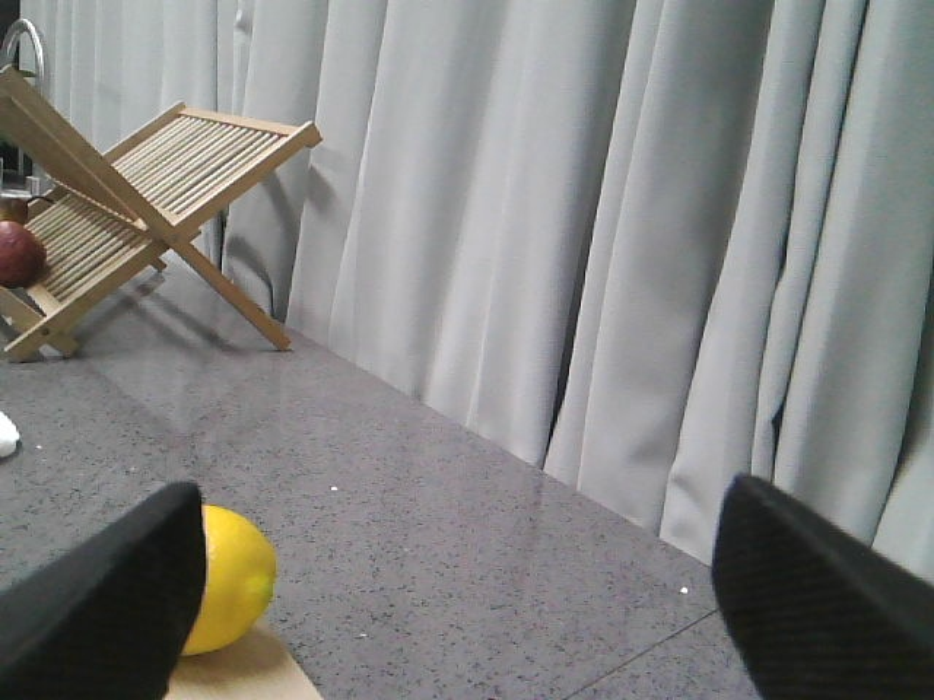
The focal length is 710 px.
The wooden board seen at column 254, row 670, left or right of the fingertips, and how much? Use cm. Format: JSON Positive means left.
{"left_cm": 9.8}
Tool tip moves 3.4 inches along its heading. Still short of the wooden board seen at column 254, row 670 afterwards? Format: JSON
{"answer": true}
